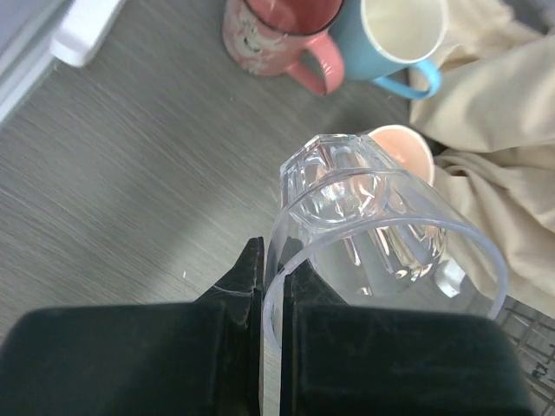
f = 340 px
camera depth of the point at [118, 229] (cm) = 34.5
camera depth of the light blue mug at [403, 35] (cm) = 31.7
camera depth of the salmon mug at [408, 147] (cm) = 32.5
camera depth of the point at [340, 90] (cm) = 38.5
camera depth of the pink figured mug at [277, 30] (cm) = 24.8
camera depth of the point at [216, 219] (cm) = 36.7
